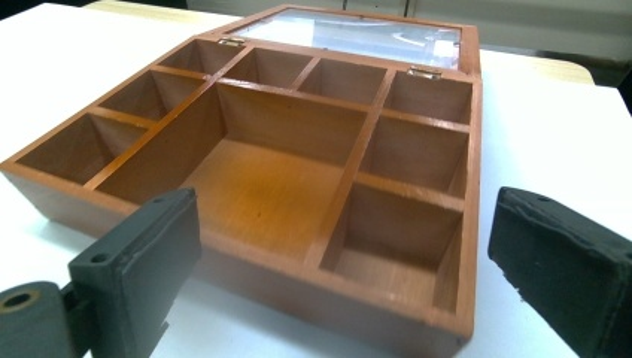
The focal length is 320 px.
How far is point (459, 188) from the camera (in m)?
0.181
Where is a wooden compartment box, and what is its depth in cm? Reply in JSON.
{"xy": [319, 139], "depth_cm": 24.2}
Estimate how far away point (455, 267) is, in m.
0.142
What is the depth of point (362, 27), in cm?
39.3
